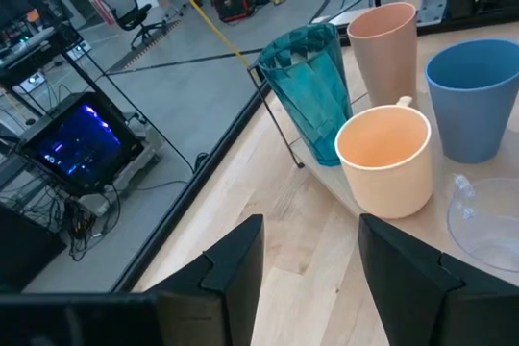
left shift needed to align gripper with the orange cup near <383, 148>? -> No.
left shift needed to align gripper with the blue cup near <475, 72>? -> No.
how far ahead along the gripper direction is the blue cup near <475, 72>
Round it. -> 9 inches.
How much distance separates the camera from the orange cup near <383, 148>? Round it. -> 13 inches.
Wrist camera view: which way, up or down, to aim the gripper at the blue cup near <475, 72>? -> Up.
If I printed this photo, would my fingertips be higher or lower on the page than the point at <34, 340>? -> Higher.
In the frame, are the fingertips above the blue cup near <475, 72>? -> No.
